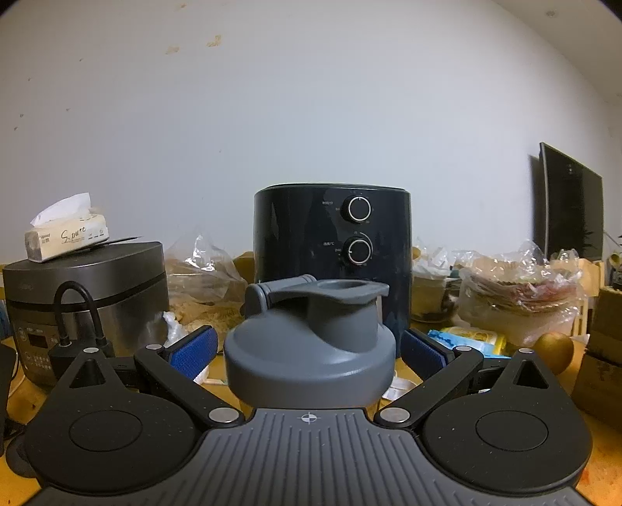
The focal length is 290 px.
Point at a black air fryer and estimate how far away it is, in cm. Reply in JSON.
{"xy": [322, 231], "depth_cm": 38.1}
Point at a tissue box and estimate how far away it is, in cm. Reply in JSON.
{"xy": [82, 227], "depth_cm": 30.7}
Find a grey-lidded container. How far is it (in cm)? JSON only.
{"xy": [311, 345], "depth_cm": 10.5}
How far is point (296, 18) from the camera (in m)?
0.715
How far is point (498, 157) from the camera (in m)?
0.963
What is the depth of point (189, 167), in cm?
72.8
